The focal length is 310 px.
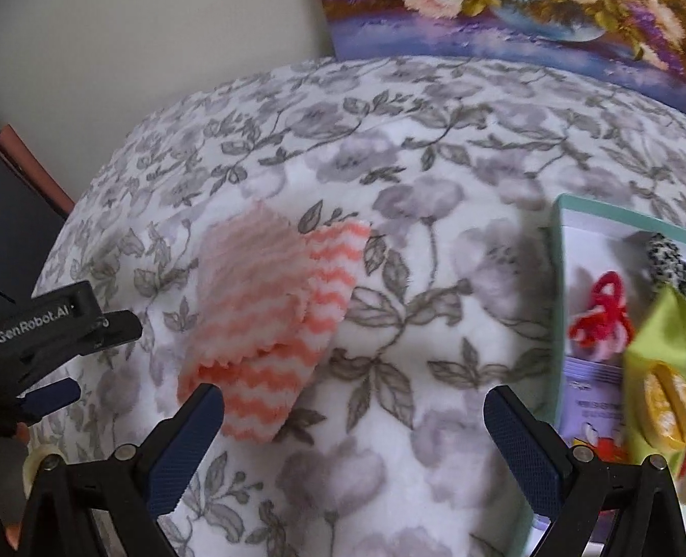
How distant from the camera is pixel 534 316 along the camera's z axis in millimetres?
161

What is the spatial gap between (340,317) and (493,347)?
0.296 ft

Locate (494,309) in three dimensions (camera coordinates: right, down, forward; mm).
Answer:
(90, 17, 170)

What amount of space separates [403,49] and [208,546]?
0.57 meters

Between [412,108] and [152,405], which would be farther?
[412,108]

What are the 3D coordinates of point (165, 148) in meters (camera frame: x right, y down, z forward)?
(-0.274, -0.204, 0.400)

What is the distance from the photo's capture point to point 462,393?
0.502ft

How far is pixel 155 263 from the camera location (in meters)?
0.27

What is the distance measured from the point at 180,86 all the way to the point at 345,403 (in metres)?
0.69

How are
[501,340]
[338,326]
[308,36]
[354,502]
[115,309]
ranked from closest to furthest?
1. [354,502]
2. [501,340]
3. [338,326]
4. [115,309]
5. [308,36]

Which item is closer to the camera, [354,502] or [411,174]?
[354,502]

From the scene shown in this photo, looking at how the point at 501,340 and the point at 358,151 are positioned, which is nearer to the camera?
the point at 501,340

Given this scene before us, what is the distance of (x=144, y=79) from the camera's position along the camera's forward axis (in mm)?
497

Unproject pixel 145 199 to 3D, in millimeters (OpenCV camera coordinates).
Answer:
(-257, -106, 341)

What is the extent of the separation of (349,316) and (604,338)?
15.1 cm

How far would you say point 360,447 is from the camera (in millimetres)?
152

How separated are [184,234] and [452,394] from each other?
0.26 metres

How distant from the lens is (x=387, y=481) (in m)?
0.14

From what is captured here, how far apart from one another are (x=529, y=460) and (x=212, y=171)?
364mm

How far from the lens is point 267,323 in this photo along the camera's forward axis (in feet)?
0.54

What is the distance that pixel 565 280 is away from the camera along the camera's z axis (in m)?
0.14

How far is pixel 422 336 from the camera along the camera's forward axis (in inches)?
6.87

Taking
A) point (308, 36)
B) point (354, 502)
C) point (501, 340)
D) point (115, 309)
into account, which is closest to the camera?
point (354, 502)
